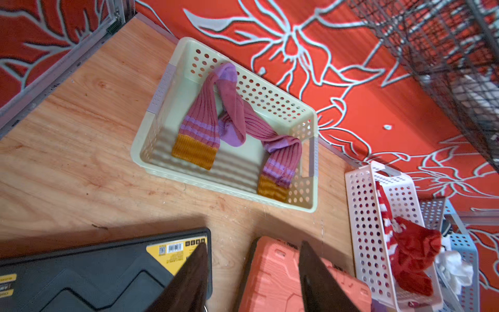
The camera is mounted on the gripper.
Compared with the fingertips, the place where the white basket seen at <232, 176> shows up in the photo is higher.
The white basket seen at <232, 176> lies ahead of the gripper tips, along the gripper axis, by 21.8 centimeters.
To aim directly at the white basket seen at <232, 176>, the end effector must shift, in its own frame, down.
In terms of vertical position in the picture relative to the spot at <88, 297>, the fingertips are further up.
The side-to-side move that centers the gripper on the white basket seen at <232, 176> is 3.7 centimeters to the left.
